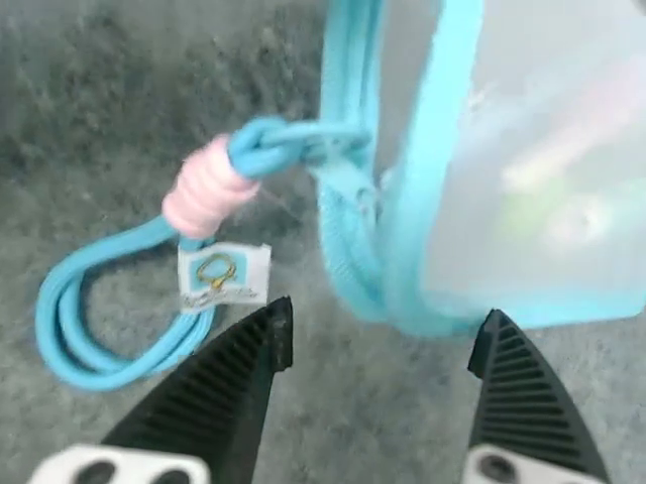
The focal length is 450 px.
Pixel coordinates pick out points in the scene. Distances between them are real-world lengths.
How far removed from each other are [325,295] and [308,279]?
10 millimetres

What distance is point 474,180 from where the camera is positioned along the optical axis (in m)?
0.21

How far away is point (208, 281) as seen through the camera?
16.6 centimetres

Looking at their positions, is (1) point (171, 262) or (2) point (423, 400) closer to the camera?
(1) point (171, 262)

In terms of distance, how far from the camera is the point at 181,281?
16.5 centimetres

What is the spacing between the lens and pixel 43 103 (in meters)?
0.15

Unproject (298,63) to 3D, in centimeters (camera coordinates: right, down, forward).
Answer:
(-1.4, -7.2, 18.2)

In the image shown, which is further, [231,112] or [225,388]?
[231,112]

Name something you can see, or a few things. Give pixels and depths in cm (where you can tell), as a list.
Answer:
- teal cord (73, 321)
- small white tag (223, 275): 16.8 cm
- pink bead (207, 186)

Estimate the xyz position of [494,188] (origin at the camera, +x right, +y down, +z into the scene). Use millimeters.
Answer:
(77, -26, 218)

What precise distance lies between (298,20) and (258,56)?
0.02 meters

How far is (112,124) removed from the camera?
0.16 meters

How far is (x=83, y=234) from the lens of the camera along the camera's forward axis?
0.512 feet

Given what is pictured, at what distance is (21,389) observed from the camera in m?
0.15

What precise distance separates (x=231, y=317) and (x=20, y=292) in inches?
2.73

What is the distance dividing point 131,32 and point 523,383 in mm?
164

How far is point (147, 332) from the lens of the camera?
0.16m

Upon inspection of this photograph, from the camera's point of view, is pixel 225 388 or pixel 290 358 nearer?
pixel 225 388
